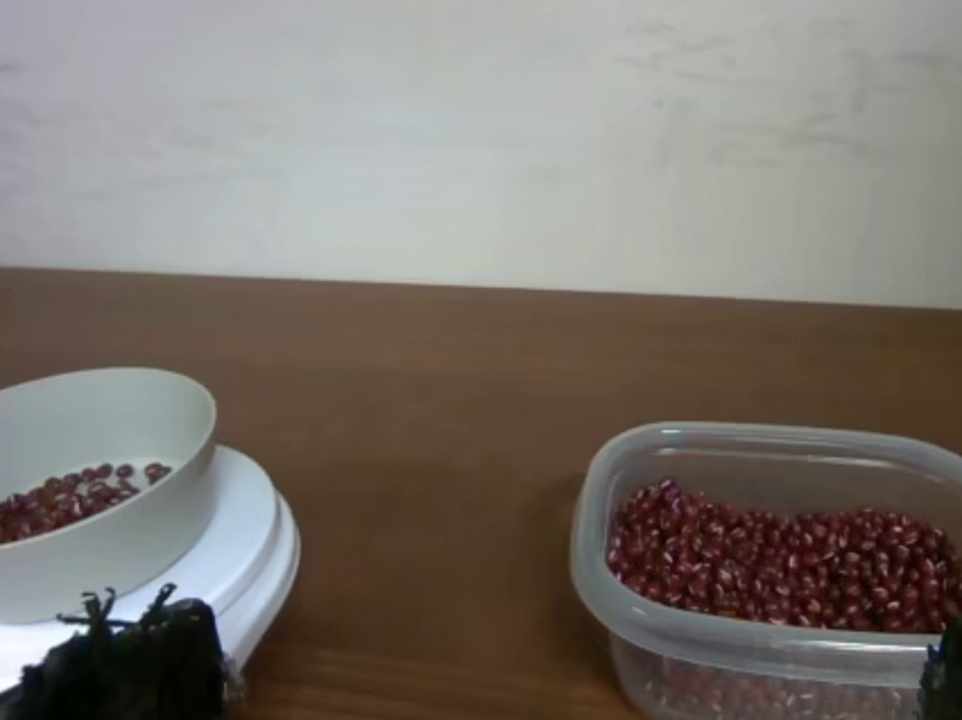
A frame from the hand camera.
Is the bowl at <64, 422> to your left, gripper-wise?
Yep
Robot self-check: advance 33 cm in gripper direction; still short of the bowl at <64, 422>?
Nope
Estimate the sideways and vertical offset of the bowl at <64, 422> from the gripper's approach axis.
23.5 cm left, 8.4 cm down
